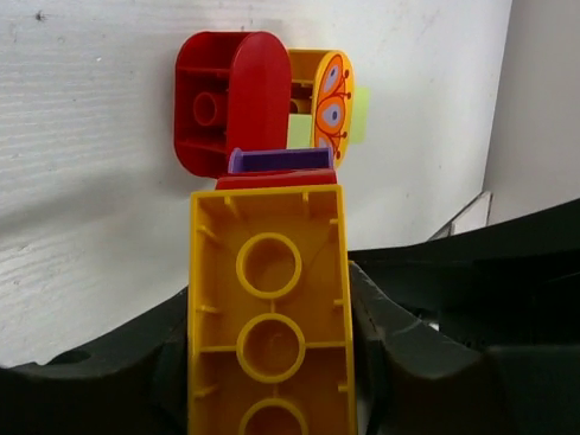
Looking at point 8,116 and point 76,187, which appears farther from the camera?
point 76,187

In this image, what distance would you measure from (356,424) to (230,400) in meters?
0.03

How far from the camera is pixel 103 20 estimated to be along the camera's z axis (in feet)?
0.53

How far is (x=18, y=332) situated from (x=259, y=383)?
106mm

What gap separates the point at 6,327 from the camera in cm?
15.8

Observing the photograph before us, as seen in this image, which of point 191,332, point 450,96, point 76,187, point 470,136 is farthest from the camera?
point 470,136

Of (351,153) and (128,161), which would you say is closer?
(128,161)

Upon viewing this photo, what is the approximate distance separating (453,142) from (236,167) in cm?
43.9

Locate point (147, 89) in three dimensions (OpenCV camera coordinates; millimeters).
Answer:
(-55, -50, 182)

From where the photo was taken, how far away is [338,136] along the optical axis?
0.25 meters

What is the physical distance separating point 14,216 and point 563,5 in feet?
2.31

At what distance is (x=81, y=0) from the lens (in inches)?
6.07

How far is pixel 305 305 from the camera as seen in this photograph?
105 millimetres

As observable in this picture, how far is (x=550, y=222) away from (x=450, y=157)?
39.2 cm

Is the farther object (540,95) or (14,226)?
(540,95)

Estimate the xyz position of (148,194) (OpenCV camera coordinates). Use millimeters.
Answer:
(-58, -9, 194)

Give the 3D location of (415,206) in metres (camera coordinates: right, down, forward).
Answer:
(0.128, -0.011, 0.465)

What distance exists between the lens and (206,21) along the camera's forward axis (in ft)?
0.65

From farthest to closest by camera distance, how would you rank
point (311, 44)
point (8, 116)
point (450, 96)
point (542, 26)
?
point (542, 26) → point (450, 96) → point (311, 44) → point (8, 116)

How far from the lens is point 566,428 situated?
0.03 meters

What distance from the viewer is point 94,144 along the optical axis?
0.556ft

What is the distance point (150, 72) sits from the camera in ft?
0.59

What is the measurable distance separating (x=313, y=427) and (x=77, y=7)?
147 millimetres
